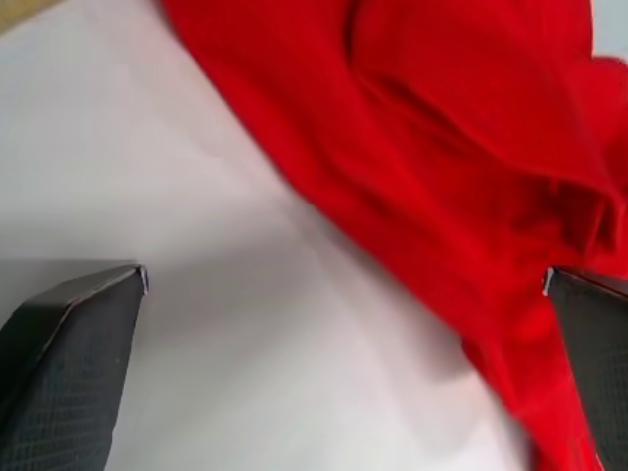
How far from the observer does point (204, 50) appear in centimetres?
10.5

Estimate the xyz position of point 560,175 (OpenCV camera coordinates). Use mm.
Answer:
(68, -16, 156)

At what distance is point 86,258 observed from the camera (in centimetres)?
9.3

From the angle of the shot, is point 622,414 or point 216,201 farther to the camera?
point 216,201

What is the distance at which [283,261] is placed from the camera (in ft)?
0.400

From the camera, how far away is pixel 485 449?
0.570 ft

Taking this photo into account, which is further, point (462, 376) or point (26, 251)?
point (462, 376)

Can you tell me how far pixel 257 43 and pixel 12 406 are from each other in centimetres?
7.4

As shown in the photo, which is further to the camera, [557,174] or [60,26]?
[557,174]

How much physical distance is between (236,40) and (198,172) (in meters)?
0.026

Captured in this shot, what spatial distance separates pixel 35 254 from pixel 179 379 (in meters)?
0.033

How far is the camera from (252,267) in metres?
0.116

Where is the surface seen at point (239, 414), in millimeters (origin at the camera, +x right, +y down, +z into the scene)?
(-14, 35, 111)

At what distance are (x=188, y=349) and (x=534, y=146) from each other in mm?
104

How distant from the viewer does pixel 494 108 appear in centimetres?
14.3

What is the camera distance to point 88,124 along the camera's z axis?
94 millimetres

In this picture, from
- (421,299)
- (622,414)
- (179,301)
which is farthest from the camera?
(421,299)

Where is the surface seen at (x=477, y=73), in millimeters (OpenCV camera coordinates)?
(40, -40, 139)

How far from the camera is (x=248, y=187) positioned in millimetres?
115

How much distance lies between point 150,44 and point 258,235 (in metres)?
0.042

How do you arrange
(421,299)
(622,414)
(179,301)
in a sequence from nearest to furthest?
(622,414) → (179,301) → (421,299)

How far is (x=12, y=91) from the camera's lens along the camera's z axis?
86 mm
